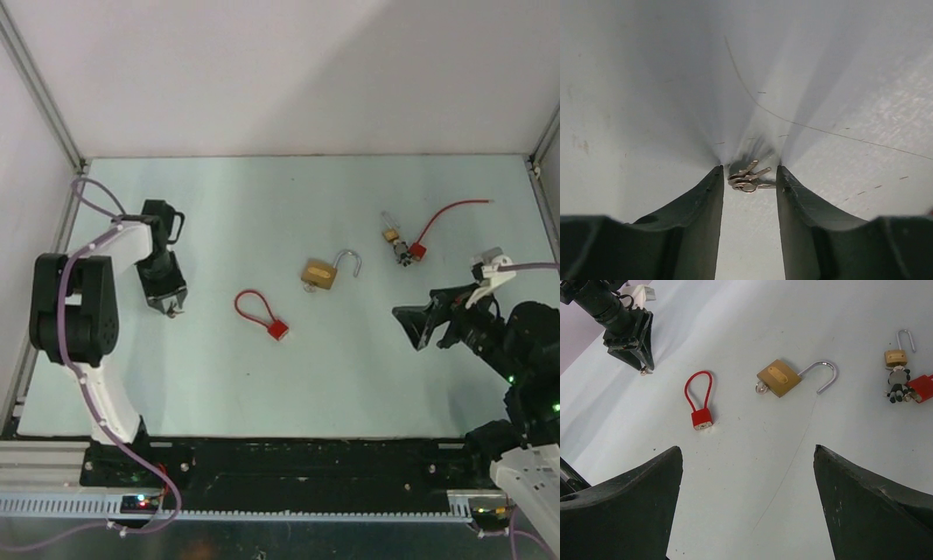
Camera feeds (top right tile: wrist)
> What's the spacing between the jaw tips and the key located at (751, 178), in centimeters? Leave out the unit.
0.8
